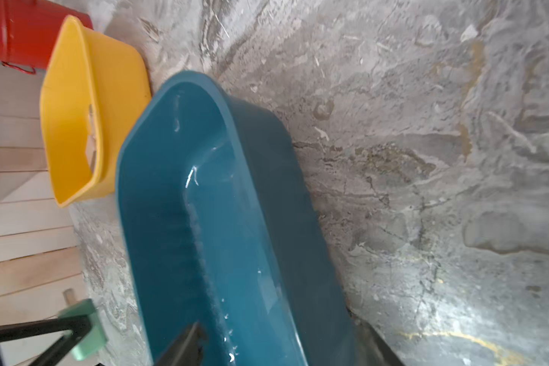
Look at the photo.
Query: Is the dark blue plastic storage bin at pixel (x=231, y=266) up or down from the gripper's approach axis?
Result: Down.
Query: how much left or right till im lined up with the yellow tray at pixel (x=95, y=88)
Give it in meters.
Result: 0.177m left.
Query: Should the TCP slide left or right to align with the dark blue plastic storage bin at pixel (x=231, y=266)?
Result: Left.
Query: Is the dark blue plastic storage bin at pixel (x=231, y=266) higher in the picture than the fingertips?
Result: Yes.
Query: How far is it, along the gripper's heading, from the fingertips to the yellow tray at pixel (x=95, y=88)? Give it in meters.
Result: 0.192m.
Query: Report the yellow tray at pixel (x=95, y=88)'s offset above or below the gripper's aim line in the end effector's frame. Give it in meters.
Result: 0.065m up.
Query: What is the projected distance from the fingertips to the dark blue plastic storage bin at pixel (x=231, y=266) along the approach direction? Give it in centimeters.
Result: 11.6cm.
